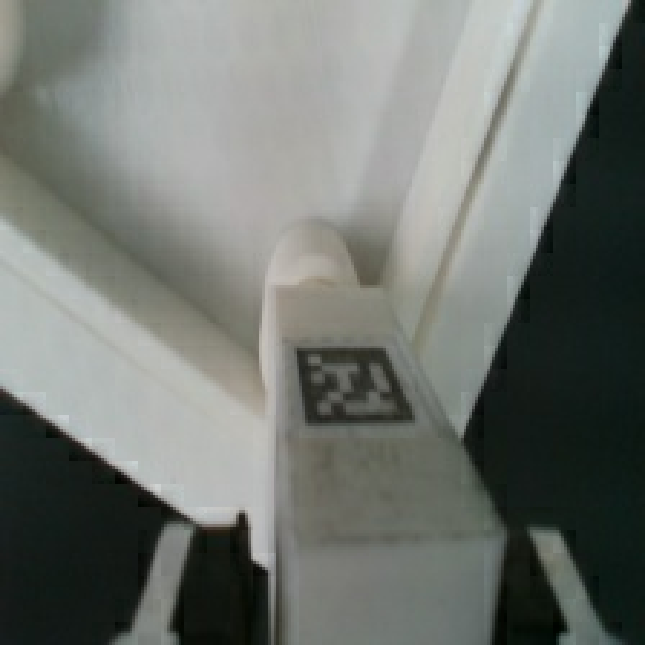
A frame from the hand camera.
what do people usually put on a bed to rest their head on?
a pillow

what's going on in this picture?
a close-up of a white block-like piece with a printed tag, down in the corner of a white panel with raised edges, against a dark background.

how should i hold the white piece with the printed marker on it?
grip it firmly by its flat sides and try not to scuff the printed marker.

At what distance from the camera does the point near x=361, y=433 appear in mm? No need to be exact. Don't use digits.
seventy-four millimetres

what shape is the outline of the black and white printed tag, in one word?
square

between the surface at x=136, y=208 and the surface at x=473, y=125 which is further from camera
the surface at x=136, y=208

If I'm looking through this camera, how far away is the surface at x=416, y=378 in mm? No need to be exact. Don't use digits.
eighty-five millimetres

